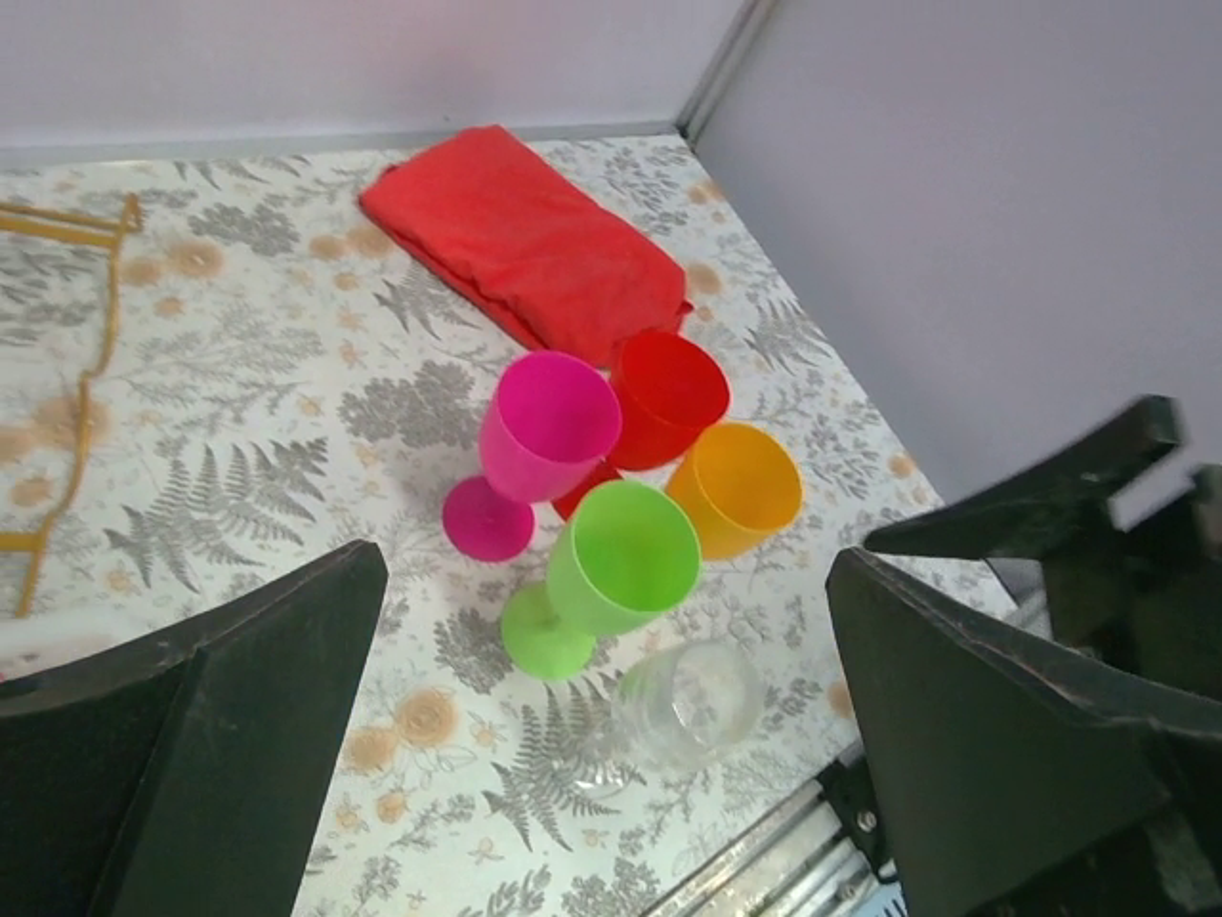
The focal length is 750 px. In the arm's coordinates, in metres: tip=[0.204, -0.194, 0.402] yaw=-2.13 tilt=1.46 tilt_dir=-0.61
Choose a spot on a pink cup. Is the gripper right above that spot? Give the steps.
Pink cup: pixel (554, 419)
Spot straight below the gripper: (346, 819)
Offset right in the picture ≈ 0.079 m
Offset up in the picture ≈ 0.240 m
Picture right, in the arm's axes = (cos(yaw), sin(yaw)) = (cos(-2.13), sin(-2.13)) = (-0.531, -0.848)
Picture up, in the arm's axes = (-sin(yaw), cos(yaw)) = (0.848, -0.531)
Move = offset right × picture right + offset up × picture up = 0.079 × (-0.531, -0.848) + 0.240 × (0.848, -0.531) = (0.162, -0.194) m
New position = tip + move = (0.204, -0.194) + (0.162, -0.194) = (0.366, -0.388) m
Distance to move = √(0.162² + (-0.194)²) = 0.253 m
Lined up (within 0.02 m)? 0.253 ≥ 0.02, so no
